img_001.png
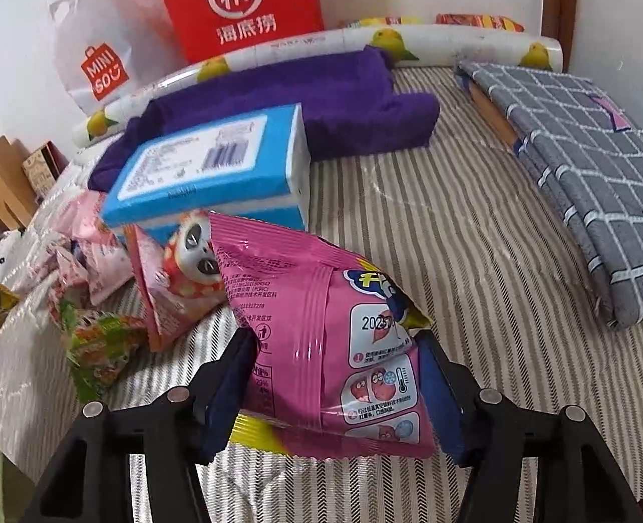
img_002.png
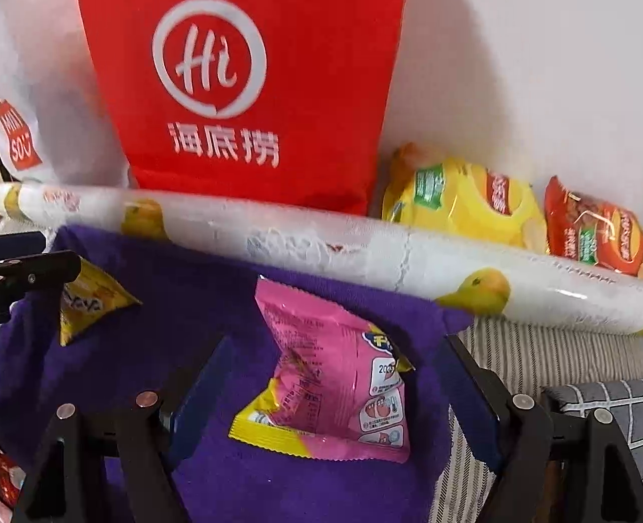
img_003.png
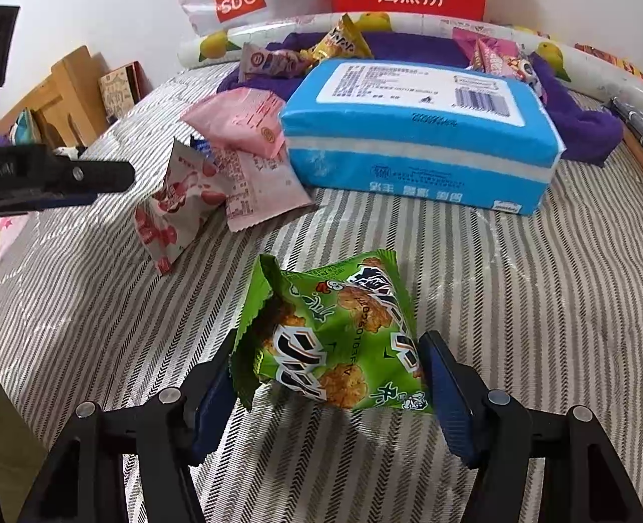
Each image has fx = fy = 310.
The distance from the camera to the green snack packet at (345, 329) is 3.7 inches.
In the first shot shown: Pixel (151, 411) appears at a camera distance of 2.5 inches.
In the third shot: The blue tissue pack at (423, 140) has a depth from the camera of 5.6 inches.
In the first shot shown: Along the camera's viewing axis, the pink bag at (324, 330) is 3.7 inches out.
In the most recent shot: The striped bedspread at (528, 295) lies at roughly 5.1 inches from the camera.
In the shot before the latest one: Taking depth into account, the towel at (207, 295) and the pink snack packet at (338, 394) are 5.0 inches apart.
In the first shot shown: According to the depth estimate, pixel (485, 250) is 7.0 inches from the camera.
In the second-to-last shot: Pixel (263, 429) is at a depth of 5.9 inches.
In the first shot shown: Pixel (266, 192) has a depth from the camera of 6.9 inches.
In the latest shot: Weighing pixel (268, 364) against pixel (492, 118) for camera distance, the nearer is pixel (268, 364).
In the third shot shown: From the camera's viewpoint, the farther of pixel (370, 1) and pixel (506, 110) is pixel (370, 1).
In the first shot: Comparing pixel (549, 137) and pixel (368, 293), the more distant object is pixel (549, 137).
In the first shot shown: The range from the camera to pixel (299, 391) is 3.6 inches.
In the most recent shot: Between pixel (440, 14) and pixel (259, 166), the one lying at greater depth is pixel (440, 14).
